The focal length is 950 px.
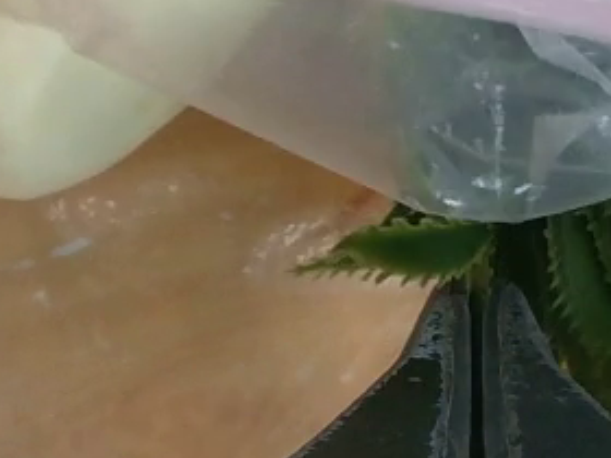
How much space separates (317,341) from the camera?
25.5 centimetres

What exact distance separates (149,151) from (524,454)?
17.0 centimetres

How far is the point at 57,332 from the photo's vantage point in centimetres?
22.4

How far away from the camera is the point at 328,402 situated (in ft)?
0.836

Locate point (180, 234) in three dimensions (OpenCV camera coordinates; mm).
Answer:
(-29, 1, 240)

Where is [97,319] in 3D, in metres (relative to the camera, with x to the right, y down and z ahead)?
(-0.046, 0.020, 0.229)

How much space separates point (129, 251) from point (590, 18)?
0.163m

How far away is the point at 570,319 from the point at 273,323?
120 millimetres

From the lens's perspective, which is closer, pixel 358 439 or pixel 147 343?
pixel 358 439

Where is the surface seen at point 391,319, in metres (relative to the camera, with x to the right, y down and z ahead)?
(0.025, 0.025, 0.267)

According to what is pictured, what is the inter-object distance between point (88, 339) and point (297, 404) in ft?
0.184

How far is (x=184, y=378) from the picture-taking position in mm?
237

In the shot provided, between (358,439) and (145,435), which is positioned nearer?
(358,439)

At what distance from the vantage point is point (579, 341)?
0.437 feet

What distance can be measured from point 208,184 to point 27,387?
62mm

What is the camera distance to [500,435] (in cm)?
8.7

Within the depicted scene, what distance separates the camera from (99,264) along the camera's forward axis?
23.0 centimetres

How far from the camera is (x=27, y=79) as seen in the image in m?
0.188

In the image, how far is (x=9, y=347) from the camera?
0.219 metres

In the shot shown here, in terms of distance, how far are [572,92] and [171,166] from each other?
0.453ft
